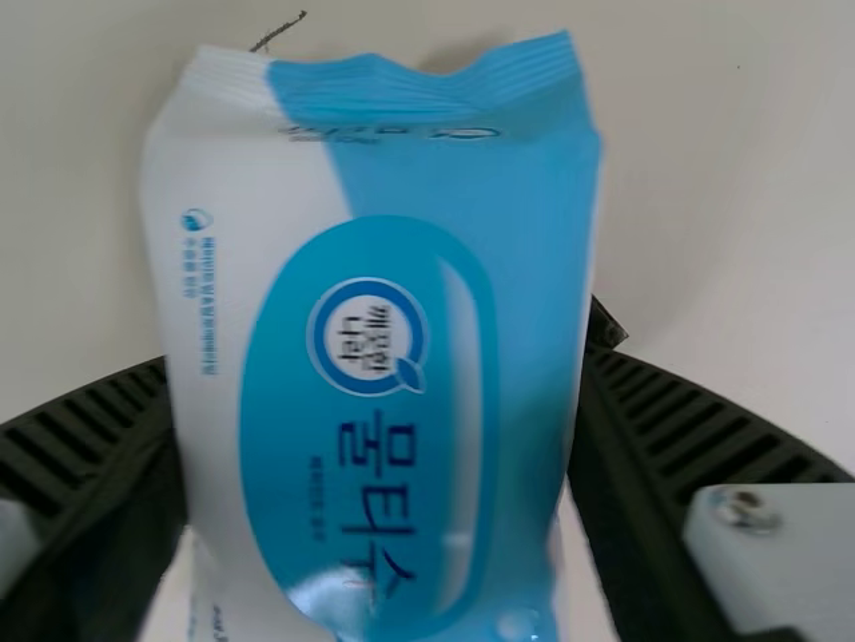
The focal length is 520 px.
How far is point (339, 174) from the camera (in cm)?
8.1
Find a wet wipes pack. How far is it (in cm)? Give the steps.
Location: (369, 226)
Edge pixels: (163, 337), (581, 337)
Apparent span = 581 - 163 = 418 px
Real span ≈ 7.1 cm
Distance = focal length × real span / apparent span = 520 × 7.1 / 418 = 8.8 cm
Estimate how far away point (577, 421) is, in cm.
9.6
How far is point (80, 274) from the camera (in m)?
0.137
